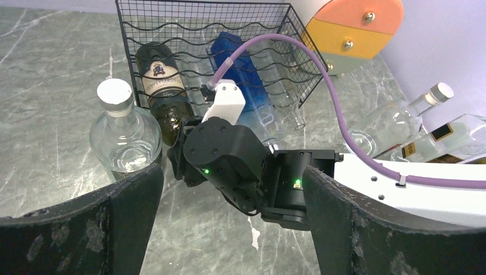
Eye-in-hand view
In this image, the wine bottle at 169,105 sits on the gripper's left.
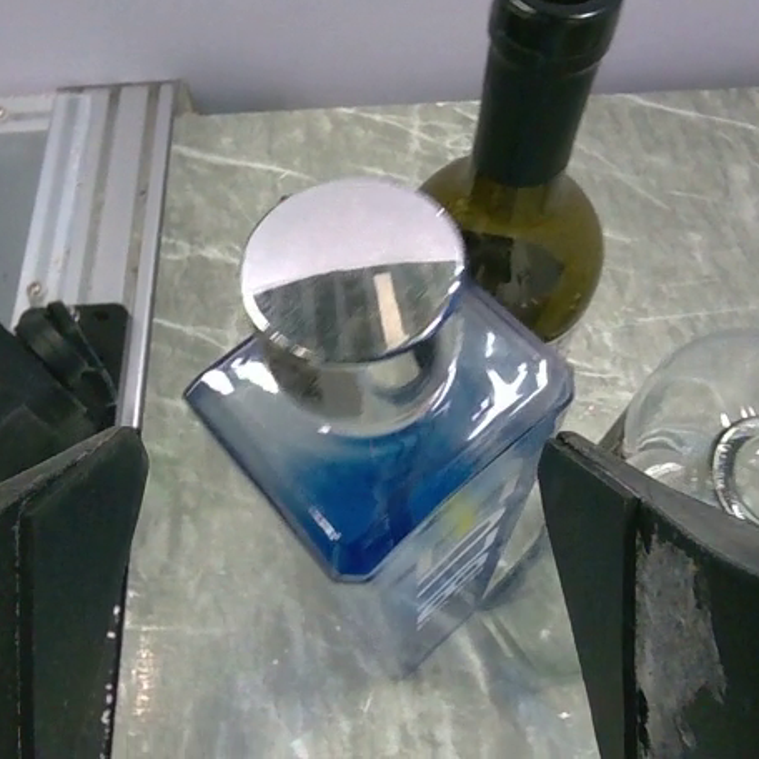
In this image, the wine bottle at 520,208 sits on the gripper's right.
